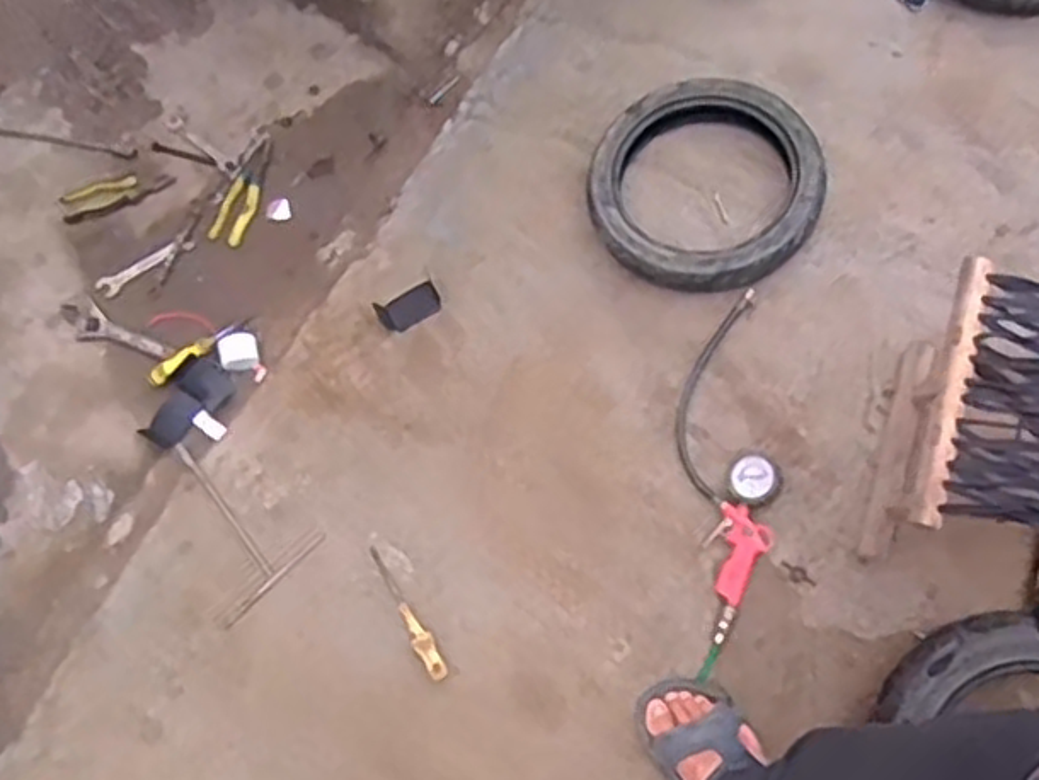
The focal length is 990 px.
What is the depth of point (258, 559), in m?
1.480
